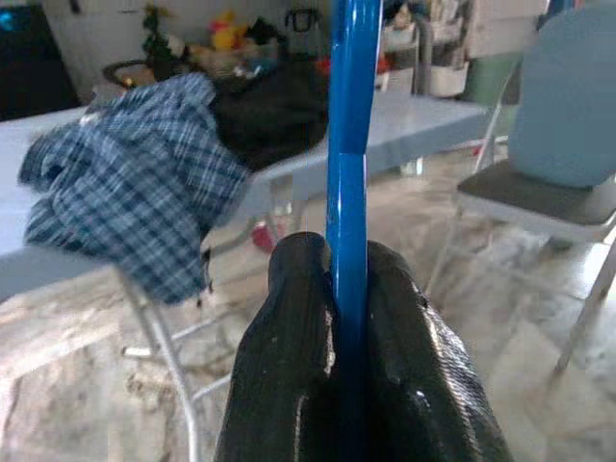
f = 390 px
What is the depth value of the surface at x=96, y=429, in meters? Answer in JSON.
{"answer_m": 0.953}

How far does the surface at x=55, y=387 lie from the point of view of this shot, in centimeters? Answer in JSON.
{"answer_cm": 106.8}

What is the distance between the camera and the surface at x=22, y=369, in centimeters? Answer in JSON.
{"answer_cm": 113.8}

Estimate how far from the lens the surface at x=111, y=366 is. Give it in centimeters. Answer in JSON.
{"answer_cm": 110.8}

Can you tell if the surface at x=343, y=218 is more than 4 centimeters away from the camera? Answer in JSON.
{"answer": true}

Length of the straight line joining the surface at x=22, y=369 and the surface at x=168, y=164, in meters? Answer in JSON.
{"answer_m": 1.143}

